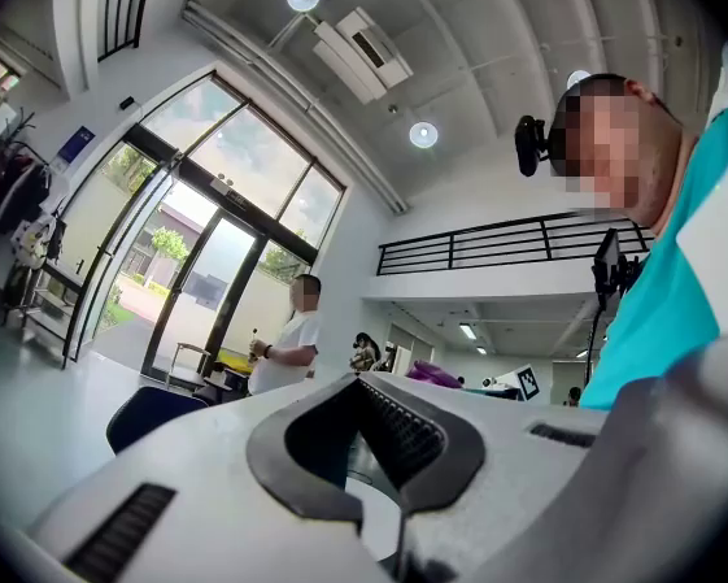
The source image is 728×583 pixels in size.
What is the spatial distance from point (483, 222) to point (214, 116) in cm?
504.2

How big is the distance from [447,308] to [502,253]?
5.763 feet

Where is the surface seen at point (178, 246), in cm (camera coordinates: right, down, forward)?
(-249.2, -57.3, 197.3)

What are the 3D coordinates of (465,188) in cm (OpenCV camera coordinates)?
(221.4, -218.0, 367.6)

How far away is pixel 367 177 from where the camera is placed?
402.8cm

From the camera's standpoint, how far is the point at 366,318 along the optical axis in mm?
4128

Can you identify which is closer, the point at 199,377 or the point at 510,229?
the point at 199,377

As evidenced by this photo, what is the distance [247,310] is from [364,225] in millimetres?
2909

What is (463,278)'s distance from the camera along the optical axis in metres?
2.854

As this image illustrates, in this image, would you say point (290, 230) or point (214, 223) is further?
point (290, 230)

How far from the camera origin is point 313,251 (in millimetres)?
3480

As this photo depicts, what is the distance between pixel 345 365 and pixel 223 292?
2.489 m

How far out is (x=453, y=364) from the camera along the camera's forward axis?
252.05 inches

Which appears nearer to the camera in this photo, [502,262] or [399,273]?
[502,262]

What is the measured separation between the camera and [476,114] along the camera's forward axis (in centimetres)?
300.3

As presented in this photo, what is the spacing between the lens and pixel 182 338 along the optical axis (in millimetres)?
1979

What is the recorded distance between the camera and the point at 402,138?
398.5 centimetres

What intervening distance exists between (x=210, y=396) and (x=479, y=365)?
22.926 ft

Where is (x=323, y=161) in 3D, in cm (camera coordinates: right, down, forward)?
(-83.7, -275.1, 360.2)

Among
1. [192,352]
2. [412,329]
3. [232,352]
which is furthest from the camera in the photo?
[412,329]

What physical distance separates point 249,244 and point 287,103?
9.372 ft

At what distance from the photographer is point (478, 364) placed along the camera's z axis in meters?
5.898

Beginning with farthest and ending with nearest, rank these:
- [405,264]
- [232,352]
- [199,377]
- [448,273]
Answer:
1. [405,264]
2. [448,273]
3. [232,352]
4. [199,377]
